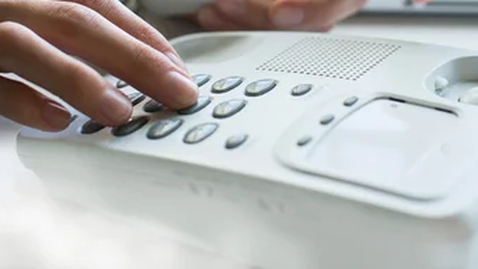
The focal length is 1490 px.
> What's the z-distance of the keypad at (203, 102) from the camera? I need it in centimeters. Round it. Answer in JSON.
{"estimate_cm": 71}
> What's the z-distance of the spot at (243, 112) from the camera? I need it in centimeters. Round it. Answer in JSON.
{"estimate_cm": 70}
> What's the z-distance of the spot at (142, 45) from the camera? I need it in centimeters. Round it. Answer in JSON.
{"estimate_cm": 73}
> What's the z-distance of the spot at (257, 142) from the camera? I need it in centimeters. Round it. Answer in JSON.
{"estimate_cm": 67}
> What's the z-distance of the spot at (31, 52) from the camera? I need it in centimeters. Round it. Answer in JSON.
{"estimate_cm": 72}
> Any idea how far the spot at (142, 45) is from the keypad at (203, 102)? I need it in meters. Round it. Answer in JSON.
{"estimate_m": 0.04}
